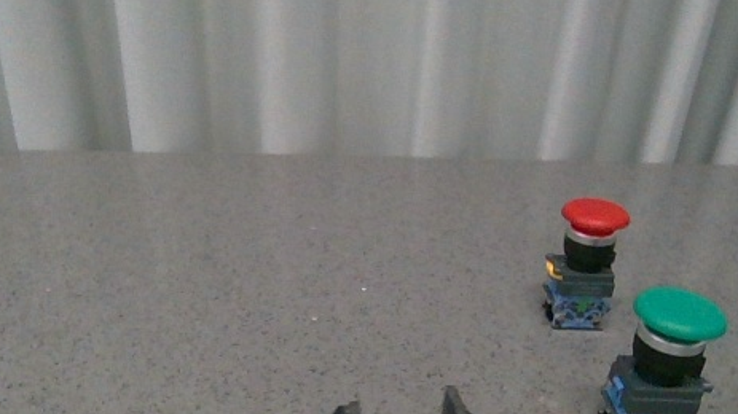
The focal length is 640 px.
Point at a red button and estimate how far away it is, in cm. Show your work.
Position in the image: (595, 217)
Opposite edges: (565, 217), (628, 217)
Apparent size = 628 - 565 = 63 px
Actual size ≈ 3.6 cm
Distance from the camera = focal length · actual size / apparent size = 640 · 3.6 / 63 = 36.6 cm
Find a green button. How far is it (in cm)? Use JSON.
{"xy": [679, 314], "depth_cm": 27.6}
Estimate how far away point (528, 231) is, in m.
0.52
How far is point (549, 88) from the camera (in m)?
0.65
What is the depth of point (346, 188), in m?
0.60
